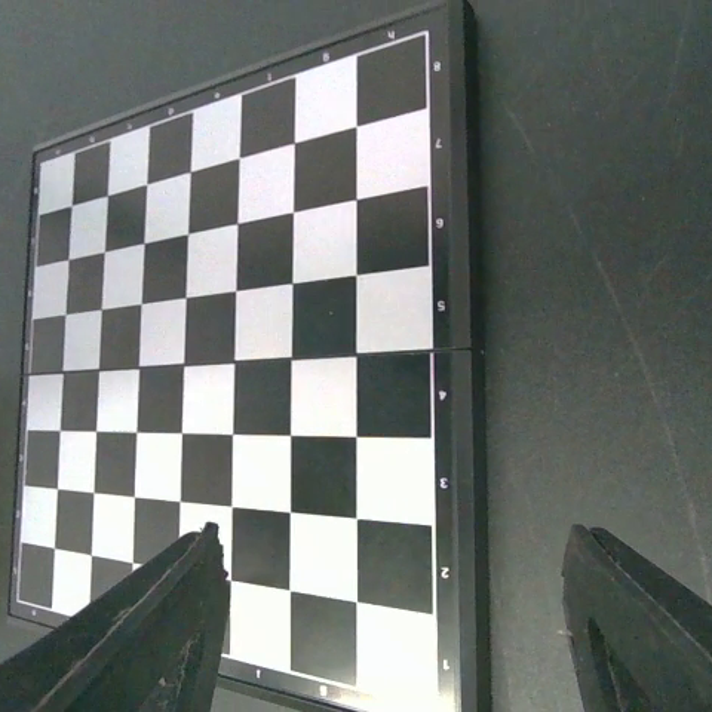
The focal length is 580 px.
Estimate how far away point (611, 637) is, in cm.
7.7
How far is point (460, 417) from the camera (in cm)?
21.0
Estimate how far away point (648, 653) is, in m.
0.066
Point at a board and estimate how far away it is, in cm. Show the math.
Position in the image: (251, 334)
Opposite edges: (241, 73), (241, 684)
Size in the image = 684 − 73 = 611 px
Actual size ≈ 27.5 cm
Distance from the camera = focal length × actual size / size in the image = 580 × 27.5 / 611 = 26.1 cm
